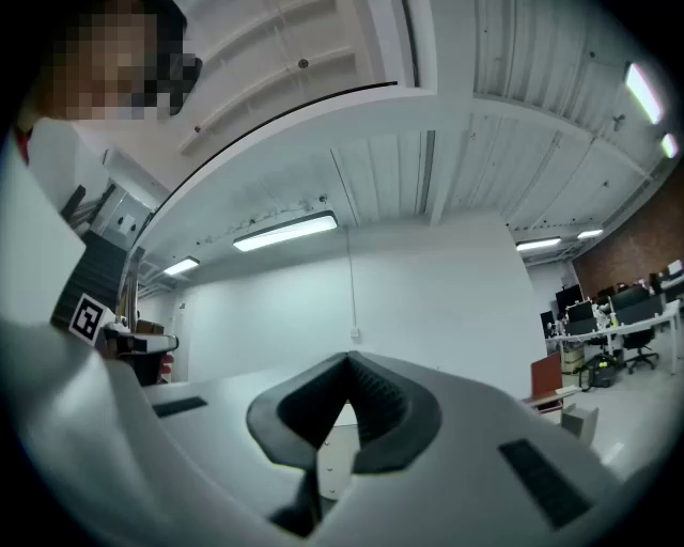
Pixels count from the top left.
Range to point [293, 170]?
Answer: 1.250 meters
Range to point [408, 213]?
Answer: 1.846 meters
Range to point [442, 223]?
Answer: 1.727 meters
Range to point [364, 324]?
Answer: 1.536 meters
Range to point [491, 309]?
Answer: 1.244 meters
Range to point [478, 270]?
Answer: 1.416 meters
